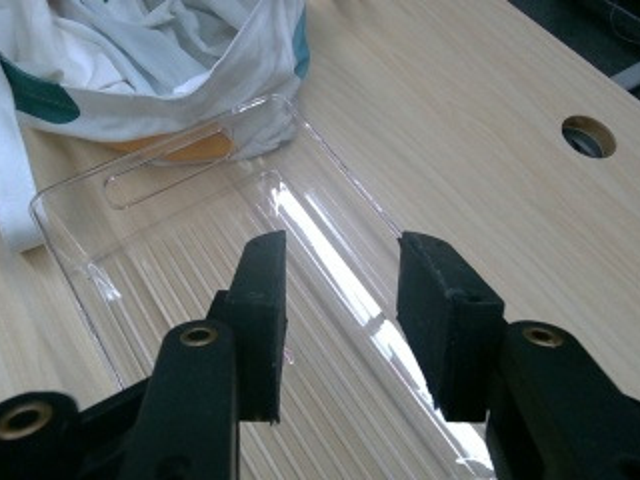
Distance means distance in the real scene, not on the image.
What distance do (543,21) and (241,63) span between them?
1579 mm

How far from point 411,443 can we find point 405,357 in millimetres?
50

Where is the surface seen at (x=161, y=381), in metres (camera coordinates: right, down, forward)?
(-0.023, 0.020, 0.061)

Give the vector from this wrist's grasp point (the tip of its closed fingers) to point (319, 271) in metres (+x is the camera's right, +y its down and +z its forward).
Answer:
(-0.006, 0.015, 0.188)

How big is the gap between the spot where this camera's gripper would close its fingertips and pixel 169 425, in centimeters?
6.6

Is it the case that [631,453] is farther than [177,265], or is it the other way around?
[177,265]

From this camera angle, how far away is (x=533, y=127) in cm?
39.0

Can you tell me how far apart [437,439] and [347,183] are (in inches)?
7.35

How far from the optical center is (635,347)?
0.303 m

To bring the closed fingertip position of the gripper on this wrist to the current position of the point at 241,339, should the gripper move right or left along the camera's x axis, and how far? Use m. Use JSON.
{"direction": "left", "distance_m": 0.019}

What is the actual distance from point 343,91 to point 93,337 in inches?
10.88

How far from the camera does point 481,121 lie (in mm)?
385

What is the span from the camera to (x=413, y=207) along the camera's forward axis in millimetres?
335

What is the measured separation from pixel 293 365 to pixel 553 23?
1.652 m

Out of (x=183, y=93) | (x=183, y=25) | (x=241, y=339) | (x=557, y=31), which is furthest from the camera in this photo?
(x=557, y=31)

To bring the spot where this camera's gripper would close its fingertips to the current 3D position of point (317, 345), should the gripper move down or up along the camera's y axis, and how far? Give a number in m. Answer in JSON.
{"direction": "down", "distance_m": 0.060}

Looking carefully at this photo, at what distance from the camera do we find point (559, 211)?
1.147ft

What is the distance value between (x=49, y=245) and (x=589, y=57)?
164.9 centimetres

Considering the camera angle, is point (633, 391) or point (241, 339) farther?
point (633, 391)

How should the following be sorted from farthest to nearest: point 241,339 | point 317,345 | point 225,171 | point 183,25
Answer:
point 183,25, point 225,171, point 317,345, point 241,339

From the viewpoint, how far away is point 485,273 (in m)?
0.316

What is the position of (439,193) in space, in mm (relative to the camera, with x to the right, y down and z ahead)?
(93, -37, 344)

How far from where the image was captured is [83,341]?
0.858ft

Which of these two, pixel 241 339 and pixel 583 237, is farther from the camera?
pixel 583 237

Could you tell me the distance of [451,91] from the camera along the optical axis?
0.399 metres

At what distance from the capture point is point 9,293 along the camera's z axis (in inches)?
10.58

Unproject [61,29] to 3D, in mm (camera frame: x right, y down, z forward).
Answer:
(-219, -178, 357)
